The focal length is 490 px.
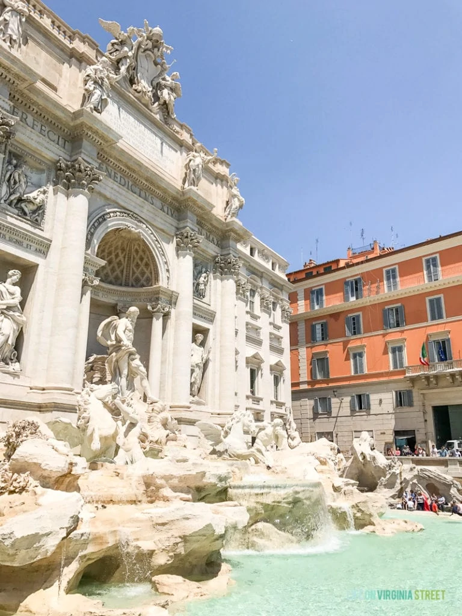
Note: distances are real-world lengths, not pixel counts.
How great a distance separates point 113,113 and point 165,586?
15.6 metres

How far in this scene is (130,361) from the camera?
50.7ft

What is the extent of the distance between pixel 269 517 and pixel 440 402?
61.4ft

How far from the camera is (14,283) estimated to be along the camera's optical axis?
43.7 ft

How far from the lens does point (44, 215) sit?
14297 millimetres

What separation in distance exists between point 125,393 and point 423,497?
10924 mm

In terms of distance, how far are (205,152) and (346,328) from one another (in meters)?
14.5

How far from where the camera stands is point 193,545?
7.21 meters

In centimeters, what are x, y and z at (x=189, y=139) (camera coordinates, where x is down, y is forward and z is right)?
(-733, 2145, -182)

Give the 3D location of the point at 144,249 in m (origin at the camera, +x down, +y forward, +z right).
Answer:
(-2.20, 18.47, -3.24)

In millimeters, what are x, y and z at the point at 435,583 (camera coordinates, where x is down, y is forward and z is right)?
(4259, 7617, 3161)

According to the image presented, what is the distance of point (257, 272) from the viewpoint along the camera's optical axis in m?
26.5

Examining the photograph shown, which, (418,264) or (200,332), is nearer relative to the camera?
(200,332)

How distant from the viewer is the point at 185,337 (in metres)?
18.2

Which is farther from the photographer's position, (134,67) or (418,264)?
(418,264)

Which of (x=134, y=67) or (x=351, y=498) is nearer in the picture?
(x=351, y=498)

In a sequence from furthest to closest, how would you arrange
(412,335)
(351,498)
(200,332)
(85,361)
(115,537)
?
(412,335) → (200,332) → (85,361) → (351,498) → (115,537)

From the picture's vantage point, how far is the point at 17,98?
1384 centimetres

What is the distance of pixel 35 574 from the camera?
579 cm

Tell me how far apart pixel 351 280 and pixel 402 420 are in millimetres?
9299

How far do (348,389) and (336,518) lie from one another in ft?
58.9

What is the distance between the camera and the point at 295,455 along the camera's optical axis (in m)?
17.0

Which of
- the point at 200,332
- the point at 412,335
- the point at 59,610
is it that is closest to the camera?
the point at 59,610
